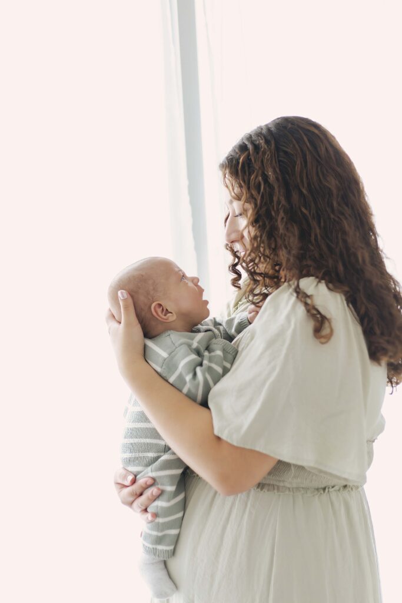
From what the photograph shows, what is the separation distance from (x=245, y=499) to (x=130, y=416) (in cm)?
31

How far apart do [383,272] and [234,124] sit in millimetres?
1095

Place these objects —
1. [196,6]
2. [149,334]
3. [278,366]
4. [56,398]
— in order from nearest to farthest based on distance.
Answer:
[278,366] < [149,334] < [56,398] < [196,6]

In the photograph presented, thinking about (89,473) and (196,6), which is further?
(196,6)

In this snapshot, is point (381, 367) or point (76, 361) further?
point (76, 361)

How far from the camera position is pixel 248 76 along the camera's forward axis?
208 cm

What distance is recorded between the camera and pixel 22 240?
1.46m

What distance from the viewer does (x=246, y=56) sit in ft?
6.79

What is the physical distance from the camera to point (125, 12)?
169 centimetres

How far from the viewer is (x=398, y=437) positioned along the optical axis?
88.1 inches

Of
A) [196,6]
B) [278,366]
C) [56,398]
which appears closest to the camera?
[278,366]

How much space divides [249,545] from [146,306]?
539 mm

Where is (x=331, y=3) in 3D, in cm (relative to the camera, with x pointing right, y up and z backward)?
(53, 120, -219)

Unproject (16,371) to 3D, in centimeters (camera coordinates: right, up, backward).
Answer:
(-49, -19, -144)

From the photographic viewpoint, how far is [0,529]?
4.63ft

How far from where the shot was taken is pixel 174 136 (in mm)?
1807

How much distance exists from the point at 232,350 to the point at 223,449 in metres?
0.25

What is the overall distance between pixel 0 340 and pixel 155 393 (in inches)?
23.0

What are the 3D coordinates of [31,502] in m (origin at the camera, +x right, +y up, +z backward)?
(-0.45, -0.54, -1.45)

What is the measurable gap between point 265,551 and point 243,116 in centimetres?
153

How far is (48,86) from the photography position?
152cm

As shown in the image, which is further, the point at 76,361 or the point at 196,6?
the point at 196,6

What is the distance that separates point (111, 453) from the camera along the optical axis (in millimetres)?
1577
